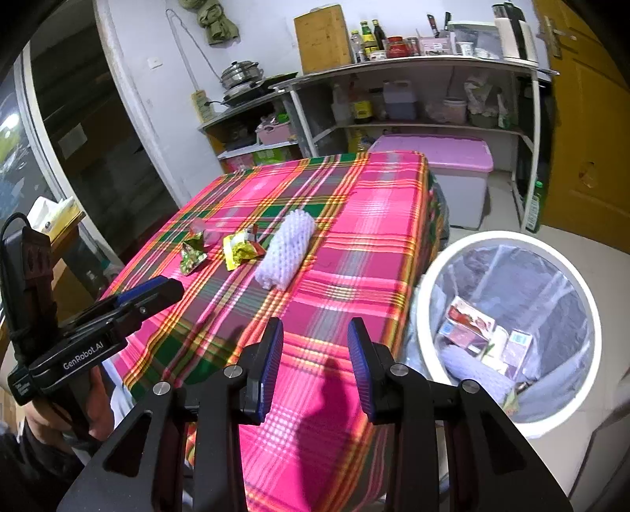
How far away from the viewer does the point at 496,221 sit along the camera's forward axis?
88.2cm

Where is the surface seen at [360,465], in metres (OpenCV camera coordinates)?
(0.033, 0.143, 0.127)

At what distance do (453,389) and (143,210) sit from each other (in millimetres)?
3564

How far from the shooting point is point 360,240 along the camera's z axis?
27.5 centimetres

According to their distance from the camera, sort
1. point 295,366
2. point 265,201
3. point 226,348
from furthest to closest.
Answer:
1. point 265,201
2. point 226,348
3. point 295,366

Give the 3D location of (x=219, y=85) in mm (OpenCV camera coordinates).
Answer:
(-644, -1239, 1241)

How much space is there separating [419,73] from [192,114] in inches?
52.39

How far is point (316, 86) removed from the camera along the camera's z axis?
1.020 meters

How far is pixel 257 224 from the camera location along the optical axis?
1.246ft

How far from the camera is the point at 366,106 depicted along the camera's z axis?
103.3cm

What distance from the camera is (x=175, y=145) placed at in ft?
3.844

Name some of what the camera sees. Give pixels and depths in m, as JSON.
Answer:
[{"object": "white bin", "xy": [508, 338], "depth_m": 0.243}]

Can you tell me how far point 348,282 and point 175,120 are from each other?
1.514 meters

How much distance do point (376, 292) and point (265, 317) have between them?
111mm

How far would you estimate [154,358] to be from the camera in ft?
0.764

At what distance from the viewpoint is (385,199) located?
12.67 inches

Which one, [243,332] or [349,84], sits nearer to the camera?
[243,332]

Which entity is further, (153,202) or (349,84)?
(153,202)
